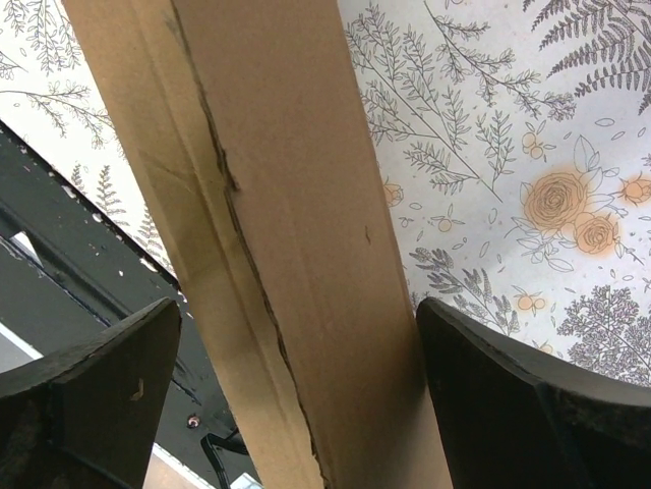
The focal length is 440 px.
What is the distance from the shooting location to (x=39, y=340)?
0.324 metres

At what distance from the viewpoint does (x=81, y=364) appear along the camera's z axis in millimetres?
83

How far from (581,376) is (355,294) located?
0.172 feet

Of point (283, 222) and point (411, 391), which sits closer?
point (283, 222)

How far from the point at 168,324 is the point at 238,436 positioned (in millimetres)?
262

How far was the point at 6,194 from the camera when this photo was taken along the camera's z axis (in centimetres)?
29.2

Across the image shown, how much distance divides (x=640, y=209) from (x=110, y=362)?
0.352 metres

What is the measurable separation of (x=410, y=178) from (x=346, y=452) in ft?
0.735

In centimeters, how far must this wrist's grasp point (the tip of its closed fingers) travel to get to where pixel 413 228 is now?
18.3

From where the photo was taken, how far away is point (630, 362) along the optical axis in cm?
35.6

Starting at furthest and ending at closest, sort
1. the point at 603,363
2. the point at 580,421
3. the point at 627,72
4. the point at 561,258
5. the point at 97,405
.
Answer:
the point at 603,363 > the point at 561,258 > the point at 627,72 > the point at 97,405 > the point at 580,421

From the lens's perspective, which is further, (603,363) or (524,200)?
(603,363)

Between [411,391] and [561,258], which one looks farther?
[561,258]

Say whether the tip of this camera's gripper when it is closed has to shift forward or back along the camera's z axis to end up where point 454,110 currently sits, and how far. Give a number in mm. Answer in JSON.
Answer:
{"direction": "forward", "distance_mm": 142}

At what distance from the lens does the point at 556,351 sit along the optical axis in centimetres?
35.0

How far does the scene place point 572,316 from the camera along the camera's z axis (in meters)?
0.341

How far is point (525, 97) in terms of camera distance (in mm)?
291

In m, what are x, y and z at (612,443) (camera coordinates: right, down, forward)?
(0.036, 0.025, 0.057)

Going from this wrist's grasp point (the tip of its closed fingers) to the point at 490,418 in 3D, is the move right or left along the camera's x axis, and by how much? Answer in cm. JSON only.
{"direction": "right", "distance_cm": 4.4}

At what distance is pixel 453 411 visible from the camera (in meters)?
0.115

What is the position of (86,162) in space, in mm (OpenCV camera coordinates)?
(-162, -56, 289)

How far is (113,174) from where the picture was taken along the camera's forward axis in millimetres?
293

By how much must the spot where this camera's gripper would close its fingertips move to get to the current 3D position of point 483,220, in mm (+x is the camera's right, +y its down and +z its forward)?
(120, -37, 166)

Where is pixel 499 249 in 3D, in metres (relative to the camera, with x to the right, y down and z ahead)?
(0.124, 0.003, 0.322)

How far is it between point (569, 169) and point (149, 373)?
0.298 m

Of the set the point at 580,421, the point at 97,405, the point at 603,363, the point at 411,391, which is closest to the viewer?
the point at 580,421

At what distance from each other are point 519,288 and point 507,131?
0.115 metres
